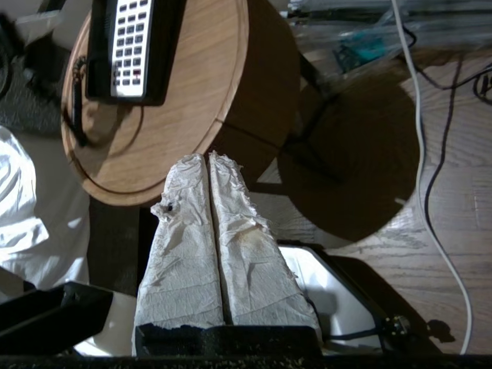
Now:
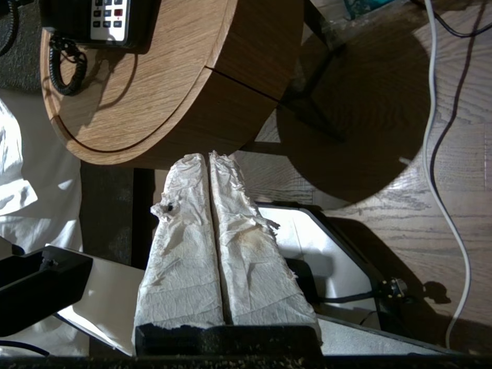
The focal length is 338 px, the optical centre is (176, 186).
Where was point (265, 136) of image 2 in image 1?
[266, 177]
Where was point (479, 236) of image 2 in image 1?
[477, 274]
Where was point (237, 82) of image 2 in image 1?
[244, 133]
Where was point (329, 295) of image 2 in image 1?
[334, 332]
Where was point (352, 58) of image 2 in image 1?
[346, 106]
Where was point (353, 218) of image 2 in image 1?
[355, 257]
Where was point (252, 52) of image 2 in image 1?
[256, 107]
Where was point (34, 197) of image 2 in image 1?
[46, 235]
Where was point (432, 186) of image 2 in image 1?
[428, 225]
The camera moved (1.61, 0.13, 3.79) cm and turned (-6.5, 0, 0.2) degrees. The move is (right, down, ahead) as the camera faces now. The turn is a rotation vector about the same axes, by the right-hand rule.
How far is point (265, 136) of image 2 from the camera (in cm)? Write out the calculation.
Match in image 1: (266, 177)
Lens distortion: small
Without the rotation = (266, 177) rotated by (6.5, 0, -0.2) degrees = (267, 138)
Shift in x = 267 - 265 = 2 px, too small to triangulate
Depth ≈ 95.2 cm
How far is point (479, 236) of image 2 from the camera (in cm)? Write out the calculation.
Match in image 1: (477, 274)
Lens distortion: too large to triangulate
Depth ≈ 65.5 cm
